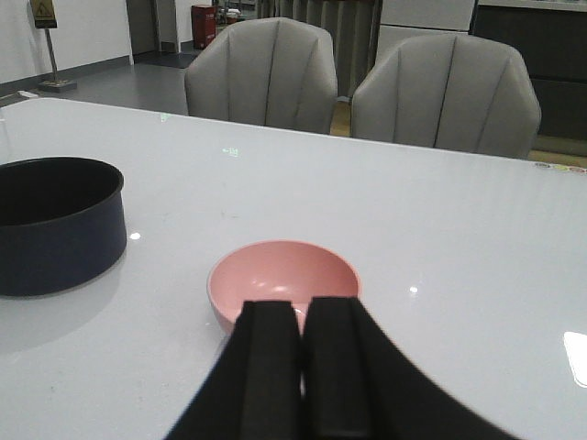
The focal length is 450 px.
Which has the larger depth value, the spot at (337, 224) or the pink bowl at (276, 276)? The spot at (337, 224)
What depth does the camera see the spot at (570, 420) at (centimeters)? 34.4 cm
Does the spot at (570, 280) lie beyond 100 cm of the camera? No
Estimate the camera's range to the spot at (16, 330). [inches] 16.2 in
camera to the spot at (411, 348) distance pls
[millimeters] 404 mm
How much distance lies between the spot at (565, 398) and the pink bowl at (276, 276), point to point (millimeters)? 266 mm
